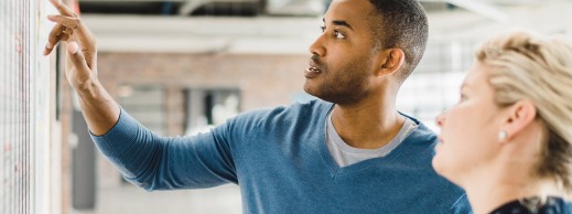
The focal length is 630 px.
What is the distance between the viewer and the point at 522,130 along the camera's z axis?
3.39ft

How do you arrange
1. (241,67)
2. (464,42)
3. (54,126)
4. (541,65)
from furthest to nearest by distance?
(241,67), (464,42), (54,126), (541,65)

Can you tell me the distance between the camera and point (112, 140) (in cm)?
146

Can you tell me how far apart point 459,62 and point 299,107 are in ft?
36.6

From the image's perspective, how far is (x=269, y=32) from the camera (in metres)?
9.60

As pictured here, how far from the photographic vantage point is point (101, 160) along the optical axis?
12.2 meters

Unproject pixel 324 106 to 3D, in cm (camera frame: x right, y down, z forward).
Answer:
(10, 0, 171)

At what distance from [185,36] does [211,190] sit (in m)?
3.57

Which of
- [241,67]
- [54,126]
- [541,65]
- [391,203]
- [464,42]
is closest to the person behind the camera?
[541,65]

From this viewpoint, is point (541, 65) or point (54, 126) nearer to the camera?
point (541, 65)

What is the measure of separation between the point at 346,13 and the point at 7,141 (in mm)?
1043

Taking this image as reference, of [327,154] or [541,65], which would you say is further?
[327,154]

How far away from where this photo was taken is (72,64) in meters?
1.29

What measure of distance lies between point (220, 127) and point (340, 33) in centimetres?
41

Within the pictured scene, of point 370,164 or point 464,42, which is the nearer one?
point 370,164

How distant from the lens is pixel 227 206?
9.96 meters

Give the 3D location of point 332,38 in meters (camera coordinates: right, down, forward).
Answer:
(0.12, -0.17, 1.61)

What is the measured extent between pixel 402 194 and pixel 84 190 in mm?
8381

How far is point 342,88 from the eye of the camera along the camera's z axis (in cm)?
156

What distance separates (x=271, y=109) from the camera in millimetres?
1724

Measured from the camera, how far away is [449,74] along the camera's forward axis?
1249 cm

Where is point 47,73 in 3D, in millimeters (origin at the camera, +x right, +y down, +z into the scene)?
(-518, -73, 1339)

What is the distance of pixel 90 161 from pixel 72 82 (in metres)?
7.75
